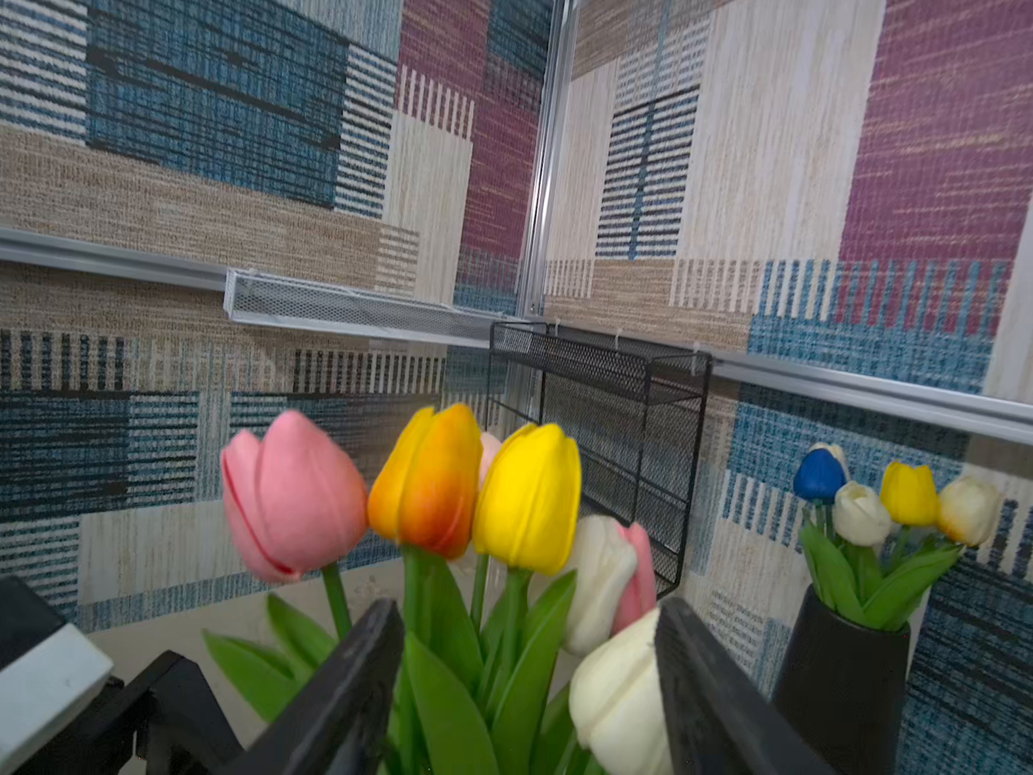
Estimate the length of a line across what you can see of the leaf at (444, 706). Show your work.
True size: about 1.4 cm
Opposite edges: (418, 714), (472, 699)
Size in pixels = sqrt((472 - 418)^2 + (714 - 699)^2) = 56 px
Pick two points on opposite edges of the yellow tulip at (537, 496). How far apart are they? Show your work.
True size: about 2.9 cm
Opposite edges: (484, 485), (578, 505)
Size in pixels = sqrt((578 - 484)^2 + (505 - 485)^2) = 96 px
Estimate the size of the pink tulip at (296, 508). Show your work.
True size: about 3.8 cm
Opposite edges: (264, 440), (324, 565)
Size in pixels = sqrt((324 - 264)^2 + (565 - 440)^2) = 139 px
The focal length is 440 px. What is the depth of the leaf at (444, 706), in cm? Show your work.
Depth = focal length * true size / size in pixels = 440 * 1.4 / 56 = 11.0 cm
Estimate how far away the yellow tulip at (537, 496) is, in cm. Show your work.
Depth = focal length * true size / size in pixels = 440 * 2.9 / 96 = 13.3 cm
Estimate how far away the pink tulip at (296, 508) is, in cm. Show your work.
Depth = focal length * true size / size in pixels = 440 * 3.8 / 139 = 12.0 cm
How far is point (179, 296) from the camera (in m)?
0.55
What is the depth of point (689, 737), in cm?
8.1
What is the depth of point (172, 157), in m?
0.52
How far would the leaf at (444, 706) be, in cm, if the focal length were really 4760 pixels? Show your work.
Depth = focal length * true size / size in pixels = 4760 * 1.4 / 56 = 119.0 cm
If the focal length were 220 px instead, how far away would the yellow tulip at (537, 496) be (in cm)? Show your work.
Depth = focal length * true size / size in pixels = 220 * 2.9 / 96 = 6.6 cm
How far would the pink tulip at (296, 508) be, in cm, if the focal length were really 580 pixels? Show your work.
Depth = focal length * true size / size in pixels = 580 * 3.8 / 139 = 15.9 cm
